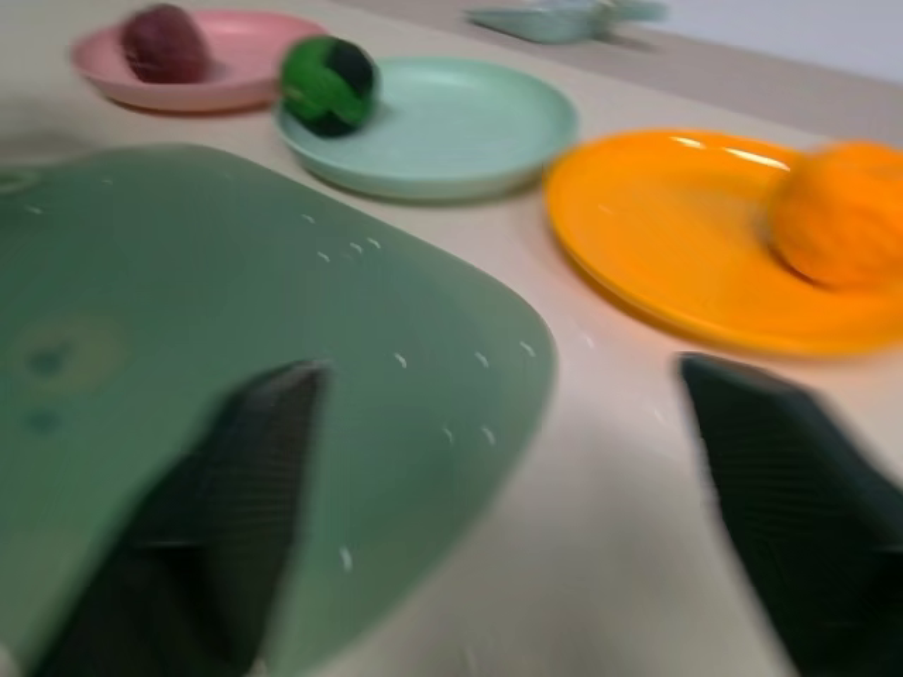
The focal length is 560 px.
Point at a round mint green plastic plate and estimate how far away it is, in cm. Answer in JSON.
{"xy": [459, 130], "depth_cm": 37.2}
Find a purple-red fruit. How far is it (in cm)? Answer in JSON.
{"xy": [164, 45], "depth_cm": 38.5}
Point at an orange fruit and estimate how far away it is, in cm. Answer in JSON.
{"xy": [835, 219], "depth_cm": 24.3}
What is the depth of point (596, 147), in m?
0.340
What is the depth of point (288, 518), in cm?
8.0
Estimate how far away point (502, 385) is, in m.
0.211
